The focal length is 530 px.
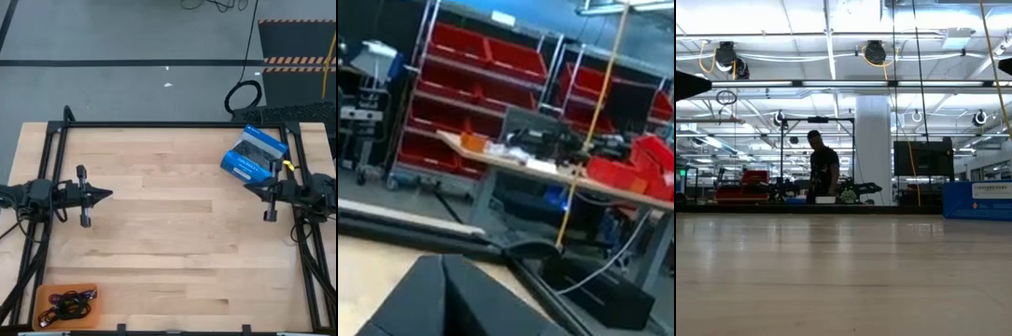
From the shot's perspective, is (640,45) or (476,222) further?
(640,45)

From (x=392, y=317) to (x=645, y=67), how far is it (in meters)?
5.806

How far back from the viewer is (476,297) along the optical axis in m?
0.084

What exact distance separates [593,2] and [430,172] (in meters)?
2.441

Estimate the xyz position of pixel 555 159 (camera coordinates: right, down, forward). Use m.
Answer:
(0.239, -0.042, 2.951)

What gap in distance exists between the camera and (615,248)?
4.269 m

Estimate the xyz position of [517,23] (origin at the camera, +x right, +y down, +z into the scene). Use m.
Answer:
(0.068, -1.242, 4.746)

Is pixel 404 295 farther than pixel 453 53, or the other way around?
pixel 453 53

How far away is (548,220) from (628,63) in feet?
8.440

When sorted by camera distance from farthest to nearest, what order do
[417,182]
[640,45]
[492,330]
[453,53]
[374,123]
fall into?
1. [640,45]
2. [417,182]
3. [453,53]
4. [374,123]
5. [492,330]

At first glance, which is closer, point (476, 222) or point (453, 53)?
point (476, 222)

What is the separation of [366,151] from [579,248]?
1.935m

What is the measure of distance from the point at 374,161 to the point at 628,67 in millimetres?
2605

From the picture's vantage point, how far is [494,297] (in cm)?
8.4

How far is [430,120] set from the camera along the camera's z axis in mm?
4474

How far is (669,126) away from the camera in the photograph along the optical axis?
17.459ft

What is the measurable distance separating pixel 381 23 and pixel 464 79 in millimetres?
830

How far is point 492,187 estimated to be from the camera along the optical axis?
3.025 m

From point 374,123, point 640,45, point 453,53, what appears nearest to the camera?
point 374,123

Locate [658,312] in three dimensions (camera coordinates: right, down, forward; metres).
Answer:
(0.901, 0.889, 3.513)

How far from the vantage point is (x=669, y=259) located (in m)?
4.510

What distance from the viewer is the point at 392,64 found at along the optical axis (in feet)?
13.403

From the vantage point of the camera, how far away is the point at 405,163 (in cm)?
453.1
